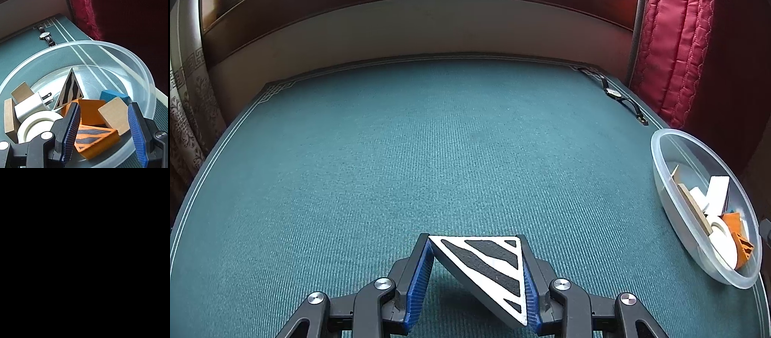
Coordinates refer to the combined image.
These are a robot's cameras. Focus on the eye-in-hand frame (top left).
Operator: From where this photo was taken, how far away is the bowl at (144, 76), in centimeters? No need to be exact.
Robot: 18 cm.
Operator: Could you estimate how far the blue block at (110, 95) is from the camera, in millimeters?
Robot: 187 mm.
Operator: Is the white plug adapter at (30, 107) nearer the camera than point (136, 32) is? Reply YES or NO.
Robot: YES.
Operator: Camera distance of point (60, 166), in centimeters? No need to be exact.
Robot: 7 cm.
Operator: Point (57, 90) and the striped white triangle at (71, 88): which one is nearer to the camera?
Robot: The striped white triangle at (71, 88).
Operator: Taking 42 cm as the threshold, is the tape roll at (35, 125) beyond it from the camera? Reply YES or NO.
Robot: NO.
